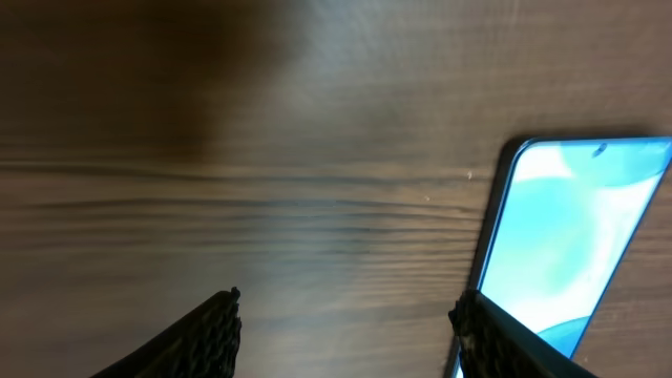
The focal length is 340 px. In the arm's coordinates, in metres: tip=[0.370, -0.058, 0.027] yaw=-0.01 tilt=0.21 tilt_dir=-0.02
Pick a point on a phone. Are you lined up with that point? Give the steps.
Phone: pixel (574, 187)
Where the gripper would land: (311, 230)
Error right in the image ~ 0.109 m
Error up in the image ~ 0.013 m
Image right, in the arm's axes = (cos(yaw), sin(yaw)) = (cos(-0.01), sin(-0.01)) = (1.000, -0.010)
Image up, in the arm's axes = (-sin(yaw), cos(yaw)) = (0.010, 1.000)
Move = error right * image right + error up * image up = 0.109 * (1.000, -0.010) + 0.013 * (0.010, 1.000) = (0.109, 0.012) m
Goal = tip + move = (0.370, -0.058) + (0.109, 0.012) = (0.479, -0.046) m
Distance to move = sqrt(0.109**2 + 0.012**2) = 0.110 m
Lined up (within 0.02 m)? 0.110 >= 0.02, so no
